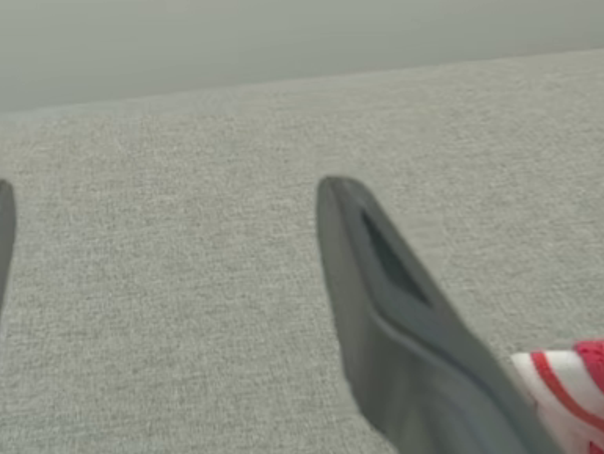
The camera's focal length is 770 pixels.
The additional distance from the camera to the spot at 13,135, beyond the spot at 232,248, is 8.3 centimeters.
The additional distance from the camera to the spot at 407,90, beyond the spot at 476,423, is 37.8 centimeters.
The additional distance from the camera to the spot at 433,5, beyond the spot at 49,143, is 29.9 centimeters.
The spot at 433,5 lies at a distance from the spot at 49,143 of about 41.7 centimeters.
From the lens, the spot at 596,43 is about 74.1 centimeters away.
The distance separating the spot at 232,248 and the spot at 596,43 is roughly 53.9 centimeters.
